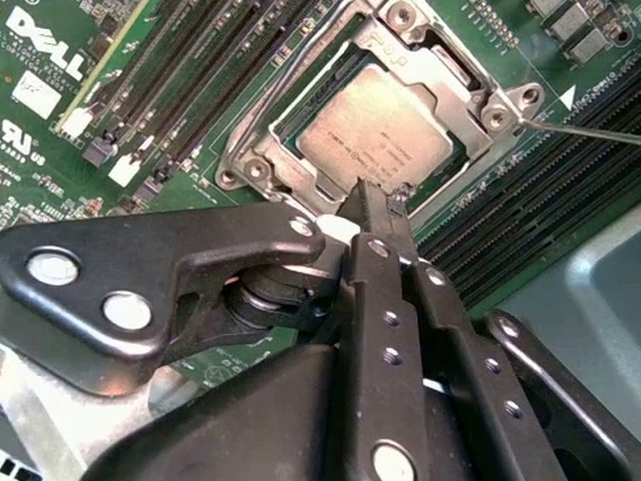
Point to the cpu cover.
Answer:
[428, 54]

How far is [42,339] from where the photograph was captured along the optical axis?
2.63 inches

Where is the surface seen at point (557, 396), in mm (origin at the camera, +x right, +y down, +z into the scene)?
(46, 30, 100)

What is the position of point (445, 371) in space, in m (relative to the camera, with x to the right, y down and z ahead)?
(0.023, 0.024, 0.095)

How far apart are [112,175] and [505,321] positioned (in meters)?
0.130

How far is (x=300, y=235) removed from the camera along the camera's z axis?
0.361 ft

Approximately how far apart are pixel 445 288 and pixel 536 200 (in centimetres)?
8.8

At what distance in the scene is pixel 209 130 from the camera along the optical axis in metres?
0.179

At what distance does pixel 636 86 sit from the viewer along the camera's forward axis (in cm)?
16.7

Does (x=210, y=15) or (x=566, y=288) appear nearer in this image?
(x=210, y=15)

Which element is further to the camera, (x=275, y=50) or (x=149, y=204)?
(x=149, y=204)

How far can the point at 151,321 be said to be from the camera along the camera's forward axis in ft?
0.233

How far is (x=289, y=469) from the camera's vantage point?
6.4 cm

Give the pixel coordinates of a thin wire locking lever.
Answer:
(631, 139)

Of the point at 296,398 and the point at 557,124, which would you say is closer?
the point at 296,398

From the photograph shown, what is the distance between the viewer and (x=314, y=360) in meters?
0.084

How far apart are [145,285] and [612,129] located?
0.548 ft

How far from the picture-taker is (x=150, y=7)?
138 millimetres

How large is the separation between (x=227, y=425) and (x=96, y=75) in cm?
11.2
